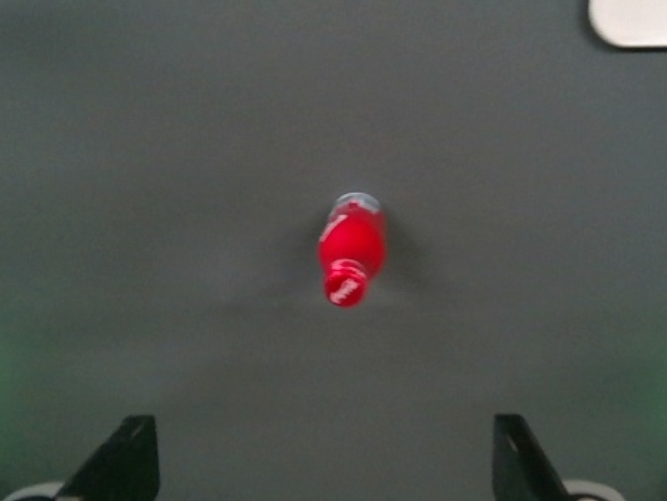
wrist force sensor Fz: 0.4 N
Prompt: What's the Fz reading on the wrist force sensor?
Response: 0.4 N

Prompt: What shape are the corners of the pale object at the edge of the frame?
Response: The visible corner is rounded.

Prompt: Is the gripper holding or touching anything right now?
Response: No, the fingers are open and not touching anything.

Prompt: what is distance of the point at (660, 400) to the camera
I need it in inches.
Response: 22.7 inches

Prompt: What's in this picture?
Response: A small red bottle with white lettering on its cap stands on a plain grey surface between two dark gripper fingers, with part of a pale rounded object in the top right corner.

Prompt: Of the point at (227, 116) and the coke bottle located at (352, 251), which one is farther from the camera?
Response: The point at (227, 116)

